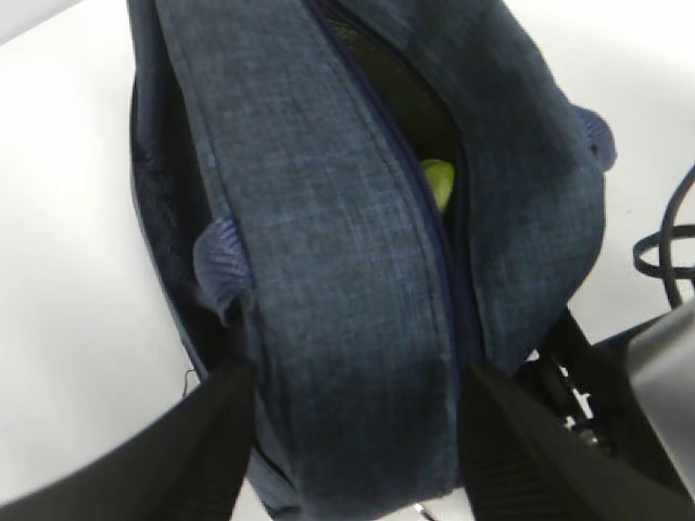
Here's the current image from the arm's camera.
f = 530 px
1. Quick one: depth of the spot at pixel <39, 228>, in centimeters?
35.2
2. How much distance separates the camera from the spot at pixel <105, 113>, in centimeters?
40.1
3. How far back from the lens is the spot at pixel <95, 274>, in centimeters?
33.6
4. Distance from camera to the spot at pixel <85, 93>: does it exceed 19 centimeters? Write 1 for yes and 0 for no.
1
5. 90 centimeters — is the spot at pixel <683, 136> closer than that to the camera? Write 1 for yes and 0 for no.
1
